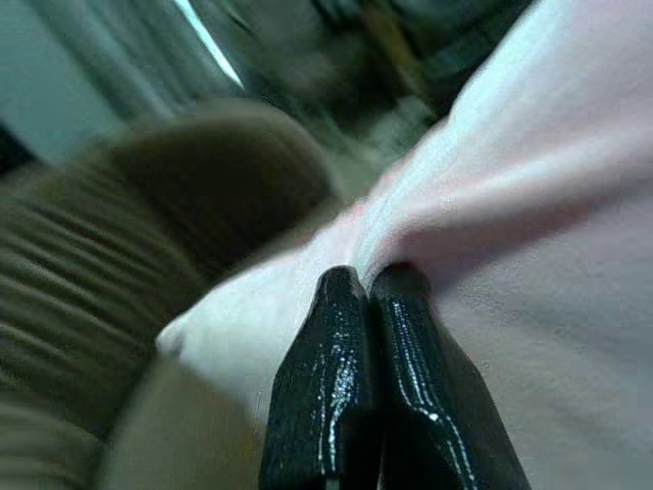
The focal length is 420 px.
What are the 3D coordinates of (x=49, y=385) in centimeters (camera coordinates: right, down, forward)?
(-36.4, 18.4, 54.5)

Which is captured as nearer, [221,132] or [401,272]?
[401,272]

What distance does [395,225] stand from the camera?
88 mm

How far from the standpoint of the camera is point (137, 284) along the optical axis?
675 millimetres

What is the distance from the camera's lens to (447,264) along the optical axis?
88 mm

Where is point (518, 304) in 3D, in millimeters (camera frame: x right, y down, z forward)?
(40, 13, 87)

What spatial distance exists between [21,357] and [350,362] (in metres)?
0.636

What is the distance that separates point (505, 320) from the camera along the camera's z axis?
88mm

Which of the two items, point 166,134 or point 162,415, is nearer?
point 162,415

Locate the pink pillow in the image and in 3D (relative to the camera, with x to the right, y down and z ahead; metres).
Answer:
[530, 203], at (0.040, -0.008, 0.082)

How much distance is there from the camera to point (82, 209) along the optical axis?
678 millimetres

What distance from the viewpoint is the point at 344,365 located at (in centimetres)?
6.2

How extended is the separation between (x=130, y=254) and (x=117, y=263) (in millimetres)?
25

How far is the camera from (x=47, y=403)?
21.04 inches

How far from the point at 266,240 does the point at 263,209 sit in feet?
0.200

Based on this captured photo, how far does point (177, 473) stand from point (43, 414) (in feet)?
0.842

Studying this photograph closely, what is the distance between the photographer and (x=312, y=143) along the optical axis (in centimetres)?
76.7

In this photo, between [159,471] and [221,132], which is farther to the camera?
[221,132]
